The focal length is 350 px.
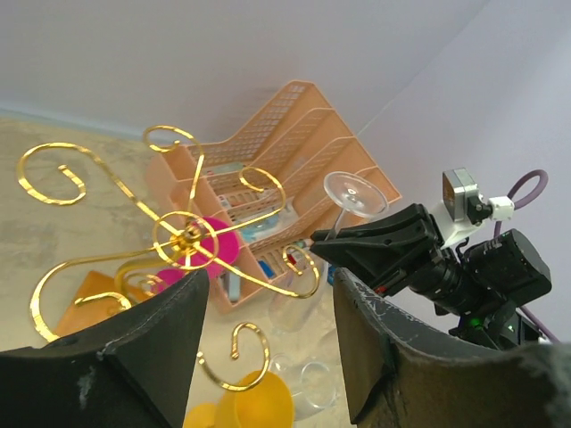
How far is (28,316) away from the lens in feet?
1.512

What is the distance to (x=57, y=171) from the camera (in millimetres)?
600

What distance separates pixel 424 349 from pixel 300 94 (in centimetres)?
77.8

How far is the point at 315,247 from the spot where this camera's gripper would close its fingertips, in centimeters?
23.2

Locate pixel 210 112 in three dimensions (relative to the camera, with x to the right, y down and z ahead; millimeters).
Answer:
(-184, -239, 795)

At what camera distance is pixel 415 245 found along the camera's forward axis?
0.349 metres

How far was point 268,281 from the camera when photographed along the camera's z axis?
2.037 feet

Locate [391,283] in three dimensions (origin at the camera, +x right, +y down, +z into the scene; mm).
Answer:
(109, 72, 374)

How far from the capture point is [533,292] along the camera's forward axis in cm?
35.8

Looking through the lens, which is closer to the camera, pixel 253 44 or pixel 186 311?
pixel 186 311

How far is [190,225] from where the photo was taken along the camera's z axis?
28.5 cm

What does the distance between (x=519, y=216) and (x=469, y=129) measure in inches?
9.03

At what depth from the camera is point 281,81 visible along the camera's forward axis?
0.788 meters

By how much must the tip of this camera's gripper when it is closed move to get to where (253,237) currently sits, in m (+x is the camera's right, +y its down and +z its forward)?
(-0.068, 0.018, 0.582)

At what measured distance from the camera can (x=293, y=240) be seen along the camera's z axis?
0.844 m

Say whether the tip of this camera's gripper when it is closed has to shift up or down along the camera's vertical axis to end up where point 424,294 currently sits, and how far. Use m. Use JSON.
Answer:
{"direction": "down", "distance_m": 0.063}

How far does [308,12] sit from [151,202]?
479 mm

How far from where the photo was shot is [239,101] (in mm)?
796

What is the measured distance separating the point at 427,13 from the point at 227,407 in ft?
2.788

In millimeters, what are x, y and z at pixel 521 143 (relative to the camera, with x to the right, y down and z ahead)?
(497, -159, 736)

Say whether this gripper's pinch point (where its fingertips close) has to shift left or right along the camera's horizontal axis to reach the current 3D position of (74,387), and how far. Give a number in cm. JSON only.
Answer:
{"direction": "left", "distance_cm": 2.6}

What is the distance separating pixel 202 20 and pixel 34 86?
1.052 feet

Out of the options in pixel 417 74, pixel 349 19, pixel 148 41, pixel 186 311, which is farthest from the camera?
pixel 417 74

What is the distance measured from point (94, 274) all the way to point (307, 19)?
1.966 feet

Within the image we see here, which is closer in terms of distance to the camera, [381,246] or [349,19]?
[381,246]

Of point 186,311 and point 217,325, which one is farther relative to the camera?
point 217,325

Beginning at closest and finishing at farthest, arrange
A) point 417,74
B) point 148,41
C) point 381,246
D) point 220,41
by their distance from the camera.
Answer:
1. point 381,246
2. point 148,41
3. point 220,41
4. point 417,74
